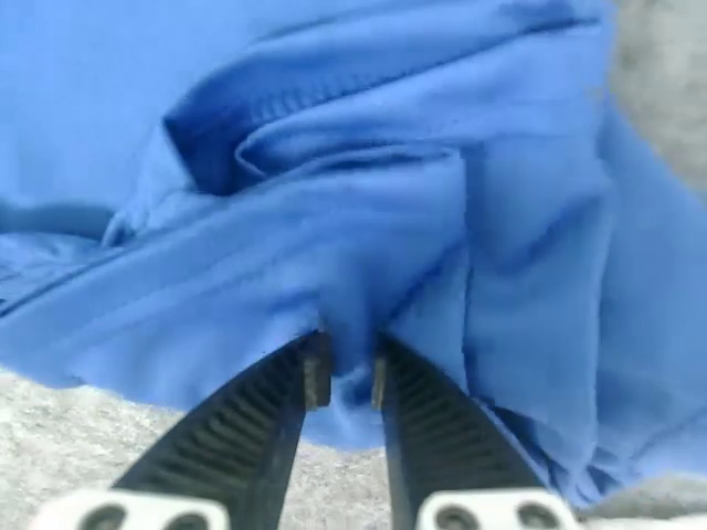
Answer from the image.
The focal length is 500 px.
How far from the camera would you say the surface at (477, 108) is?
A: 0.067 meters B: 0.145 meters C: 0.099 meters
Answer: C
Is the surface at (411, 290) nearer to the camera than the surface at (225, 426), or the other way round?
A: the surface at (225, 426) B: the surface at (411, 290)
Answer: A
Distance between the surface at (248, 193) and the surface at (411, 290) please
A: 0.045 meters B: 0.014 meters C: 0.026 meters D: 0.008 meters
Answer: A
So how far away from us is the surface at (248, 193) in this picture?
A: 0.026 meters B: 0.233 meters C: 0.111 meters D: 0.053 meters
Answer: C
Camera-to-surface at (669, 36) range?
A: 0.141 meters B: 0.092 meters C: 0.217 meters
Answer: B
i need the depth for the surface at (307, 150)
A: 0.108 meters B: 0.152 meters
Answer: A
